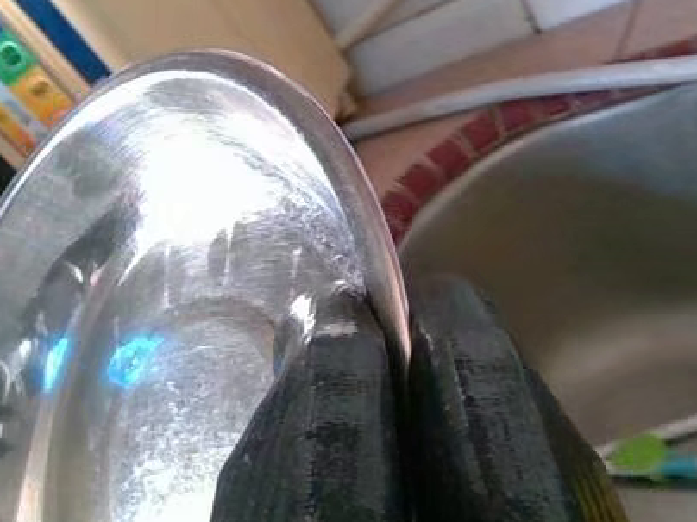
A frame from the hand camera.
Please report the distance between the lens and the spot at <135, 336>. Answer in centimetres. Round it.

18 cm

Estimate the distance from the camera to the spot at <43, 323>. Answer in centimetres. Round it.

19 cm

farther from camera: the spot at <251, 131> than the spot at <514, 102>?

no

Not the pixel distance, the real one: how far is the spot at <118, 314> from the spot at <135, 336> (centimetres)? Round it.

1 cm

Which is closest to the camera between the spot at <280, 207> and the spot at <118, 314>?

the spot at <280, 207>

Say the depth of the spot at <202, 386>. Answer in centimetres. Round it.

16 cm

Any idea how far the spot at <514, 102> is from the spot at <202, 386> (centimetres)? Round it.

24 cm

